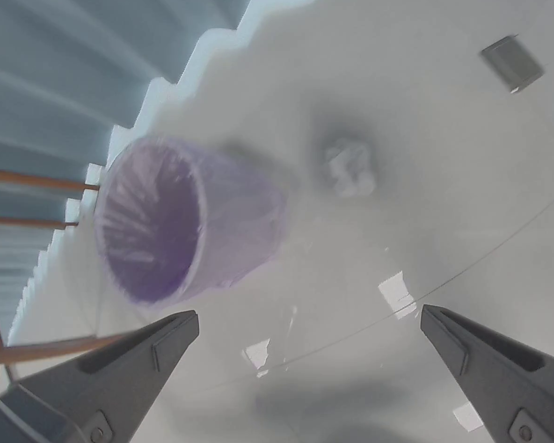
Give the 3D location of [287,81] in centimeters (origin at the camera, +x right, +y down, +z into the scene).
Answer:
(1.8, -31.4, 49.2)

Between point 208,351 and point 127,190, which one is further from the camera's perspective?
point 208,351

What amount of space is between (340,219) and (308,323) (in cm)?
21.4

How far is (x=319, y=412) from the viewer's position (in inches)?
17.71

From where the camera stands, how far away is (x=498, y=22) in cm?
28.6

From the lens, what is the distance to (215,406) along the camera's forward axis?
0.56 meters

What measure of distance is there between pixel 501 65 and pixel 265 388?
872mm

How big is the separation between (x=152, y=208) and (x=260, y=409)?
0.51 metres

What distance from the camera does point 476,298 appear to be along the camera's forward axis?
0.34m

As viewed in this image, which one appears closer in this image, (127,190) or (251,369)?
(127,190)

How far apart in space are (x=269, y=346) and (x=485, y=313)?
434mm

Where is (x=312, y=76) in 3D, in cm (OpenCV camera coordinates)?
(7.2, -31.4, 46.8)

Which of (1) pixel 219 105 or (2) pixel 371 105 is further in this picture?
(1) pixel 219 105

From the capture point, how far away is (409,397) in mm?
378

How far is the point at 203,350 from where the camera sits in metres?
0.57

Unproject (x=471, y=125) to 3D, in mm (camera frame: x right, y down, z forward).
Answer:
(360, -174, 339)

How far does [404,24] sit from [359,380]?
2.502ft

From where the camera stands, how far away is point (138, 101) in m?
0.63

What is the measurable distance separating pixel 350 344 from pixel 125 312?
67.8 centimetres

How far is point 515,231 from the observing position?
12.15 inches

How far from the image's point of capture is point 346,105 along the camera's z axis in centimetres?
43.8
